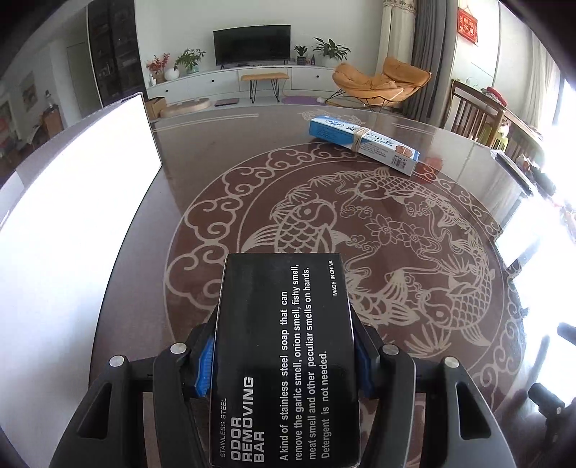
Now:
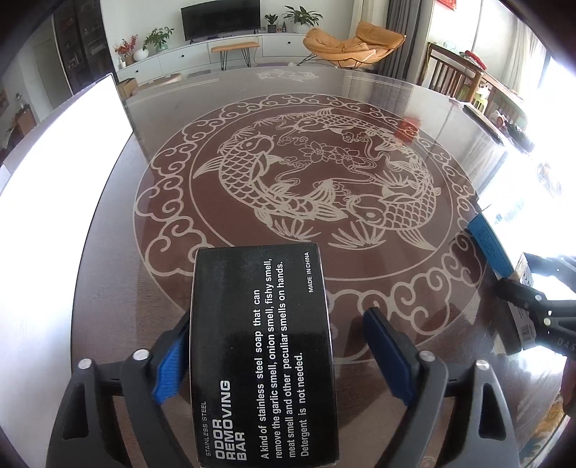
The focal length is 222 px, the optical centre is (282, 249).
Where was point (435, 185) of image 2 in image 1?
[490, 267]
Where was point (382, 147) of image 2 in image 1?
[443, 222]
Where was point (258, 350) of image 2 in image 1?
moved
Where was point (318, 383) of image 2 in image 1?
on the gripper
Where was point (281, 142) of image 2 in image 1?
[344, 213]
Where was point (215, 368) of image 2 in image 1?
on the gripper
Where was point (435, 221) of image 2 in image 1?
[490, 311]
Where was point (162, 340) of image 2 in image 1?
on the gripper
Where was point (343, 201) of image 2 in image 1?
[415, 298]
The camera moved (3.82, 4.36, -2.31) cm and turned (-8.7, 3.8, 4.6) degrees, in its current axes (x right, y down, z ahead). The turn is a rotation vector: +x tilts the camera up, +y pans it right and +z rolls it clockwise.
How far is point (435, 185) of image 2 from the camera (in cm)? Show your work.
Same point in image 1: (490, 267)
Lens distortion: too large to triangulate
Depth by eye ≈ 18.1 cm
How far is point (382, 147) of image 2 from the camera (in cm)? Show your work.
Same point in image 1: (443, 222)
Lens distortion: too large to triangulate
Depth by eye ≈ 20.5 cm
